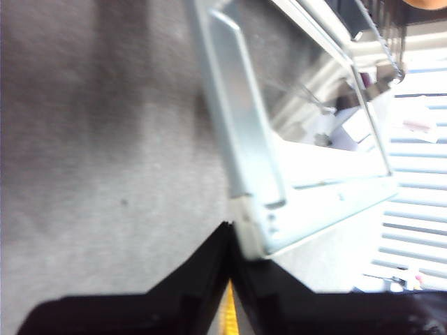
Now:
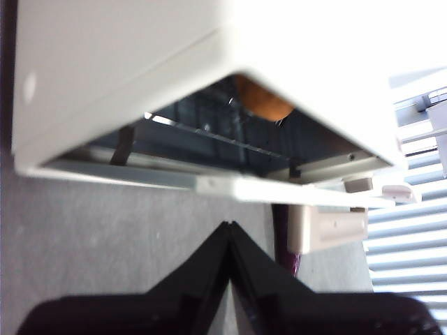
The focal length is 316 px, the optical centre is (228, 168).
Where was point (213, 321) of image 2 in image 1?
on the gripper
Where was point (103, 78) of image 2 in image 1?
out of view
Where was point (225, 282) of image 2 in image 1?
on the gripper
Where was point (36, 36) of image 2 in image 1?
out of view
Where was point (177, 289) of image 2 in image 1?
on the gripper
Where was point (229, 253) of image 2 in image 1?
on the gripper
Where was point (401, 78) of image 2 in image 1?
out of view
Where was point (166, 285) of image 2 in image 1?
on the gripper
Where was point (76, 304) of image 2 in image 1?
on the gripper
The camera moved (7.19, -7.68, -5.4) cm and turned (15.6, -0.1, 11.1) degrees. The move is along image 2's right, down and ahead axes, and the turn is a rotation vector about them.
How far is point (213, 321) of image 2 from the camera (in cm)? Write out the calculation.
In image 1: it moves with the camera, so can't triangulate
Depth ≈ 9.0 cm
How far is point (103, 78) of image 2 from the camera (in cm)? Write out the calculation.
In image 1: out of view, so can't triangulate
Depth ≈ 14.1 cm
